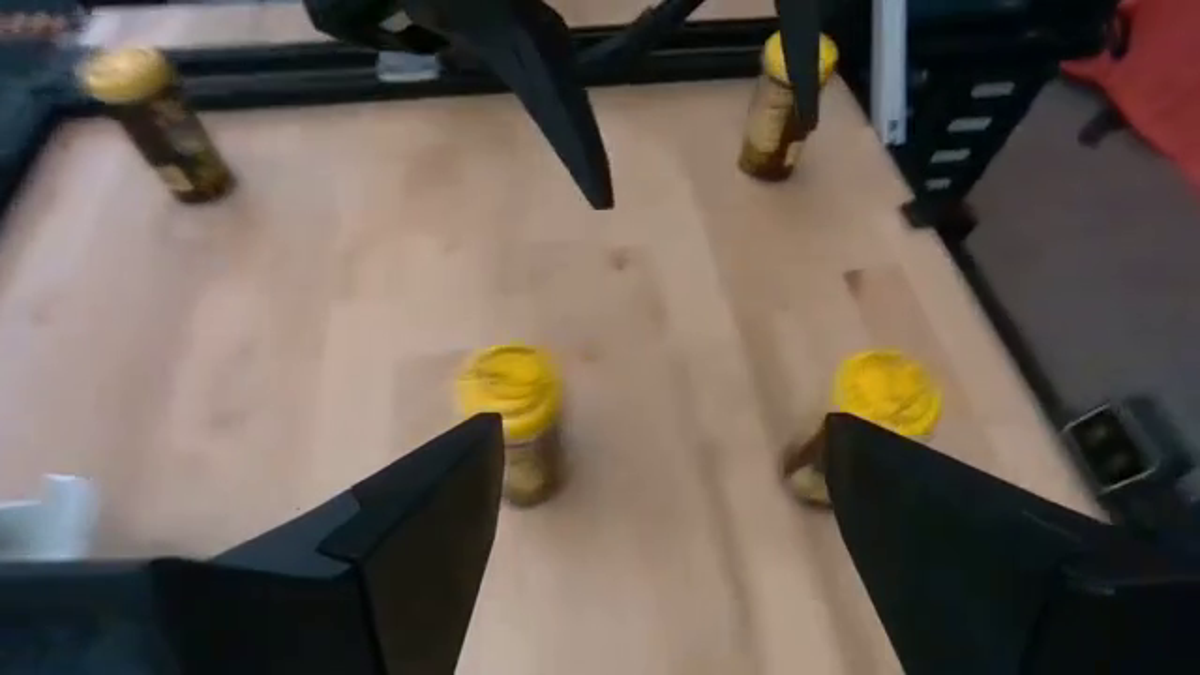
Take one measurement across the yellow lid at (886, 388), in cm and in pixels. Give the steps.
Actual size ≈ 4.7 cm
Opposite edges: (838, 369), (939, 409)
Apparent size = √((939 - 838)² + (409 - 369)²) = 109 px
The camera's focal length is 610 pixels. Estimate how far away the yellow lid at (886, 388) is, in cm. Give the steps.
Distance = focal length · actual size / apparent size = 610 · 4.7 / 109 = 26.3 cm
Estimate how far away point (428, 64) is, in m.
0.554
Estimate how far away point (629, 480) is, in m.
0.365
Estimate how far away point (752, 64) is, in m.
0.590
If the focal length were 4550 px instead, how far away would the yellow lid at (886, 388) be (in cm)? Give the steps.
Distance = focal length · actual size / apparent size = 4550 · 4.7 / 109 = 196.2 cm
